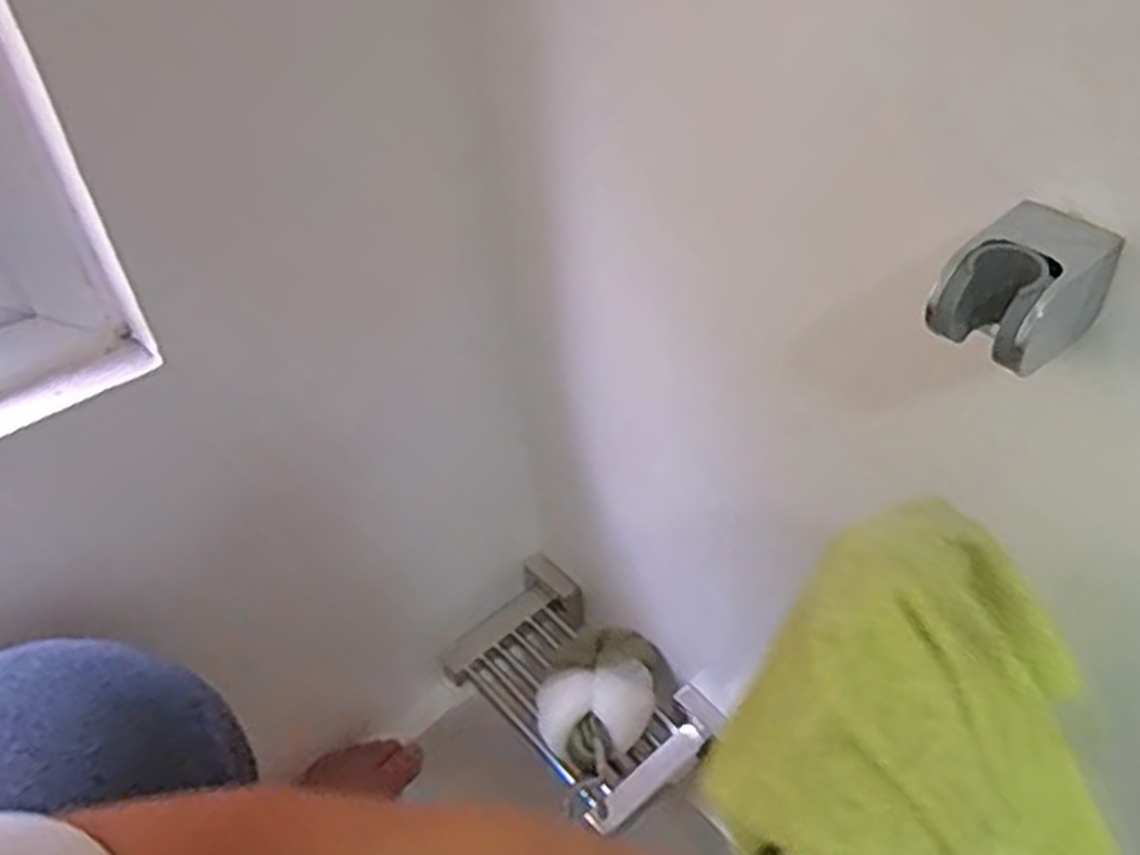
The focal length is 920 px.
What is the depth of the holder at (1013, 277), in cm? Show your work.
Edge pixels: (1071, 213), (995, 363)
Actual span ~ 6.2 cm
Span in the image = sqrt((1071 - 995)**2 + (363 - 213)**2) = 168 px
Depth = focal length * actual span / span in the image = 920 * 6.2 / 168 = 34.0 cm
